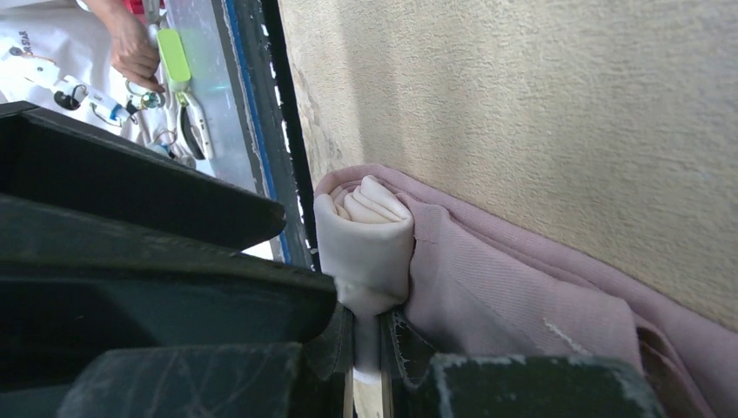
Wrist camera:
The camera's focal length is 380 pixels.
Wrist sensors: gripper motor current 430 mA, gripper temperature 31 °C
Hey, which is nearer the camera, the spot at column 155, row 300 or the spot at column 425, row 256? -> The spot at column 155, row 300 is closer to the camera.
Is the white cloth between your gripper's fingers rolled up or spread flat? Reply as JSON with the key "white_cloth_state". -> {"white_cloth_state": "rolled up"}
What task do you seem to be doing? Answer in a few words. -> Handling rolled or folded fabric
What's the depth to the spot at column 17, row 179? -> Somewhere near 10.7 centimeters.
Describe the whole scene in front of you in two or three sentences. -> Black gripper fingers are closed around a rolled piece of white cloth, next to folded mauve-pink fabric on a beige surface. In the upper left, beyond a dark edge with a blue strip, a person's hand is near some tools, including one with a bright green part.
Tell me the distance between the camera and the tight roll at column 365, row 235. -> Depth: 10.9 centimeters.
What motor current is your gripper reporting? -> My gripper's motor current is 430 mA.
